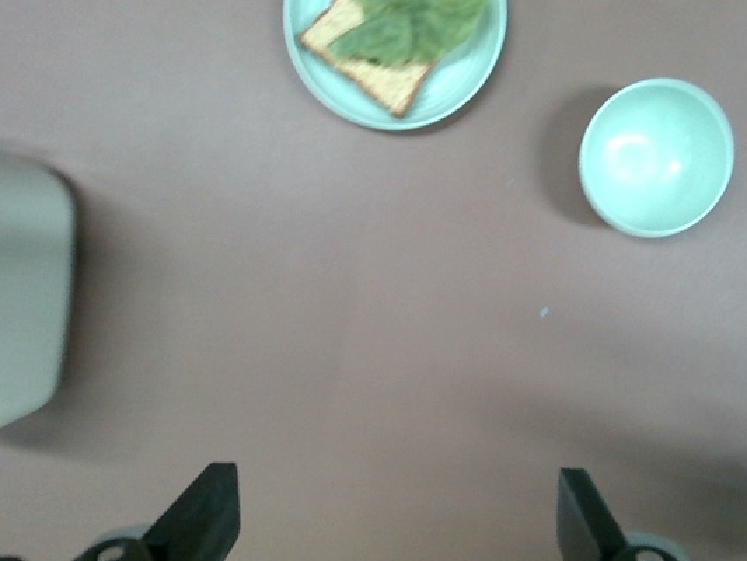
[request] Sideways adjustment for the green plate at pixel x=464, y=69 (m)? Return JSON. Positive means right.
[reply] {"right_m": 0.039}
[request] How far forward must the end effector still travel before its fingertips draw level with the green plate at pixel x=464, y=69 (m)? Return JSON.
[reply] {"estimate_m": 0.363}
